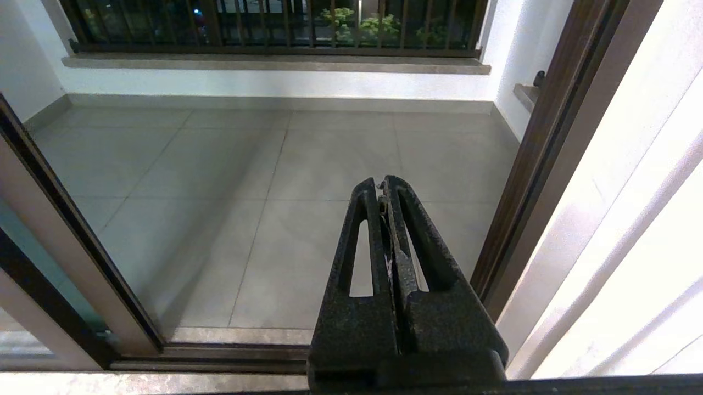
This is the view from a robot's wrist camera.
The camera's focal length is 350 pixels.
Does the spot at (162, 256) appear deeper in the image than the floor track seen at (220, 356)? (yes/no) Yes
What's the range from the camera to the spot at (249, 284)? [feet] 3.8 ft
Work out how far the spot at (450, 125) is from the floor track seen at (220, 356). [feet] 4.6 ft
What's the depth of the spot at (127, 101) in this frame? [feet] 6.4 ft
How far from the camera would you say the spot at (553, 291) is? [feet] 2.4 ft
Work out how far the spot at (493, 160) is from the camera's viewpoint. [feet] 5.0 ft
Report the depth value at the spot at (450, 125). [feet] 5.7 ft
